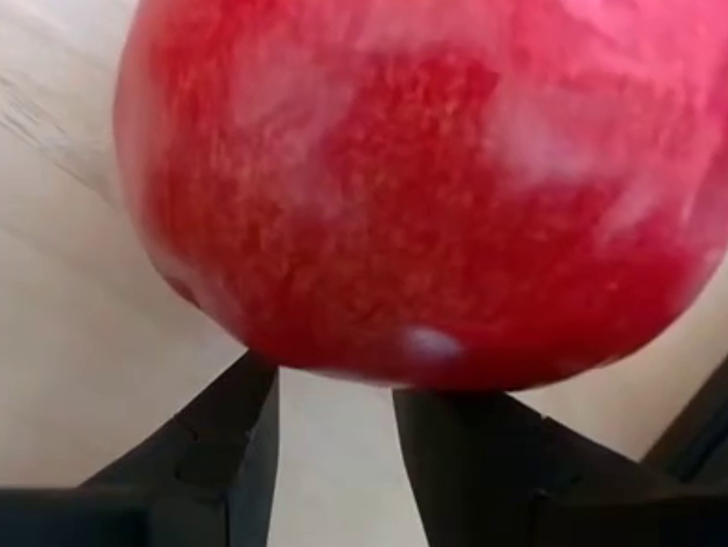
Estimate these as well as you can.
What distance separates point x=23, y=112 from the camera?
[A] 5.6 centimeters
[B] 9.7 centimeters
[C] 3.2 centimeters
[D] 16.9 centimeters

[B]

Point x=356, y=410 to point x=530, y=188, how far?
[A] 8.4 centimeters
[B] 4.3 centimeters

[A]

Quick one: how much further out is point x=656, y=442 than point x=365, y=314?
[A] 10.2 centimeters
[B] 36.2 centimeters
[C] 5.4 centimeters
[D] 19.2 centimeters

[A]

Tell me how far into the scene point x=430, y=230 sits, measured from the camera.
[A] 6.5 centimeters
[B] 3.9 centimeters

[A]

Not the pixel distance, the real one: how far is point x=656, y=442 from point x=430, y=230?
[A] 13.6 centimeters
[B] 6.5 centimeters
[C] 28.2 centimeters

[A]

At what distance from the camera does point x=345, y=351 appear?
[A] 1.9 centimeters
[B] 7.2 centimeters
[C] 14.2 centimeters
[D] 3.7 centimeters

[B]

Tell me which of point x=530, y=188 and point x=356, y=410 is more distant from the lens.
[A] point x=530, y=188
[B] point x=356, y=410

[B]

